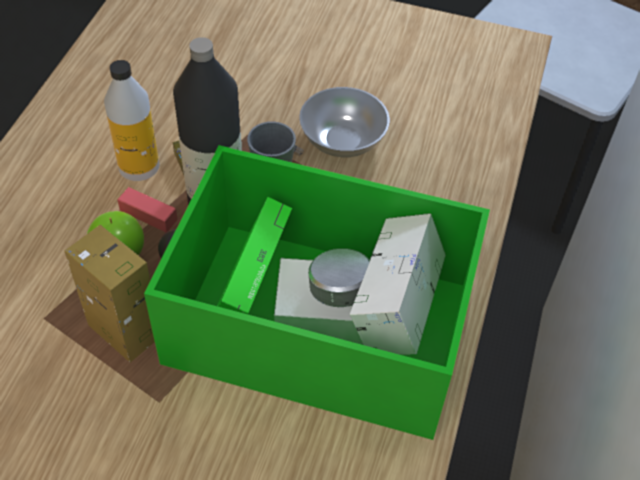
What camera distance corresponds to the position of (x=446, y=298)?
130.3 cm

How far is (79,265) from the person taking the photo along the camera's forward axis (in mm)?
1116

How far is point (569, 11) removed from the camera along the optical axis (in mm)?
2349

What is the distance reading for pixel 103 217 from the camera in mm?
1287

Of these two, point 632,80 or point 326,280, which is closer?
point 326,280

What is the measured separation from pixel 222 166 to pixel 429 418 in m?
0.45

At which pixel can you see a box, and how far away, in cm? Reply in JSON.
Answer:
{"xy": [112, 291], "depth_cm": 109.4}

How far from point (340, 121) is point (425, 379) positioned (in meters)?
0.59

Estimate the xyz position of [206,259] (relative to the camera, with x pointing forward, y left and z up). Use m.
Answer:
(1.294, 0.163, -0.028)

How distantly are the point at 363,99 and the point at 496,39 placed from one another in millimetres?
331

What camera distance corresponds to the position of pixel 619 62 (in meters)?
2.23

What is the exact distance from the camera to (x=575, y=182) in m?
2.31

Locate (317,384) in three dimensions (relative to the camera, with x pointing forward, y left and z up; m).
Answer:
(1.143, 0.003, -0.183)

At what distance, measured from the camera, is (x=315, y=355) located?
1.09m

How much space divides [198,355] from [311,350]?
0.17m

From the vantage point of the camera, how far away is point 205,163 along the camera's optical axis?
4.179 feet

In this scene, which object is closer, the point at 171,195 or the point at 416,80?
the point at 171,195

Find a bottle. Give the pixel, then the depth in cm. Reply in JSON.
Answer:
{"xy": [205, 112], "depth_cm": 119.6}

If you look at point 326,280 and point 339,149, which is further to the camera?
point 339,149
